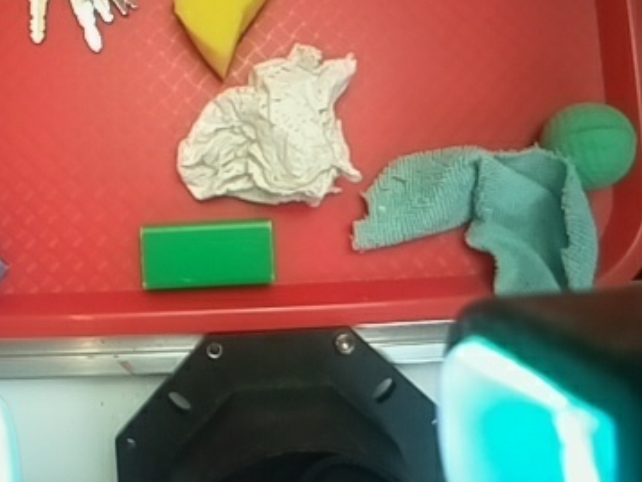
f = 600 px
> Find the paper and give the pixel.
(272, 126)
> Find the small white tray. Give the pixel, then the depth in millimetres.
The camera can't see the small white tray from here.
